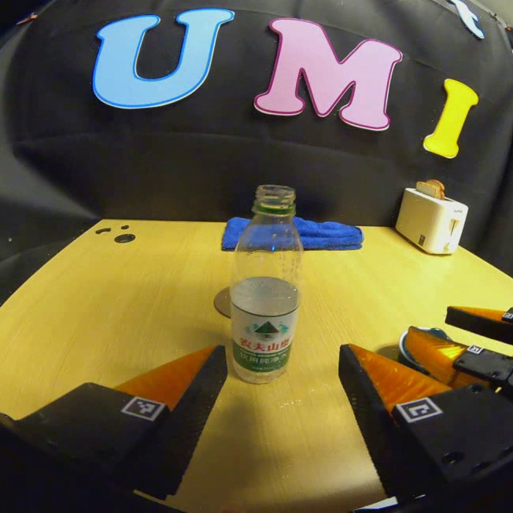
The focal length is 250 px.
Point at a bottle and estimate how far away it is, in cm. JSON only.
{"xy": [268, 246], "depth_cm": 18.0}
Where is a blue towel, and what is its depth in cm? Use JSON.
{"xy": [325, 234], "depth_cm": 58.8}
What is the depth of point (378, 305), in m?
0.394
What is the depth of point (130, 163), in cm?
51.4
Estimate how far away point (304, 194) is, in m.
0.645
